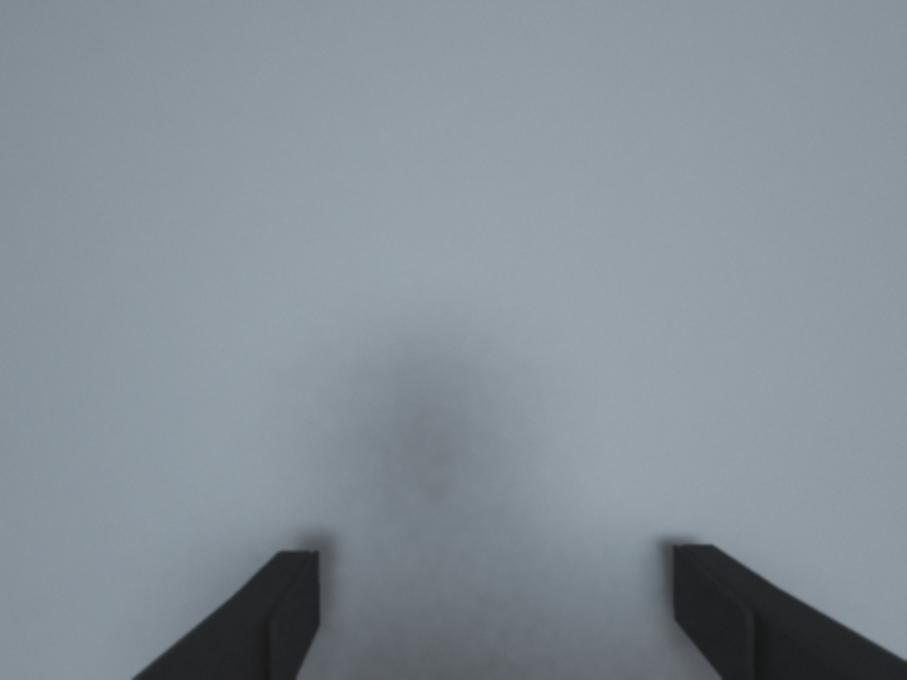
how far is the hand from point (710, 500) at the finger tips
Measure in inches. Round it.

2 inches

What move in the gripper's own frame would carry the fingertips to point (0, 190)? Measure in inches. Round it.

Left 7 inches / up 4 inches / forward 3 inches

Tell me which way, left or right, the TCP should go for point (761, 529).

Right

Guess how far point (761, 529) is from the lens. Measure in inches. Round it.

5 inches

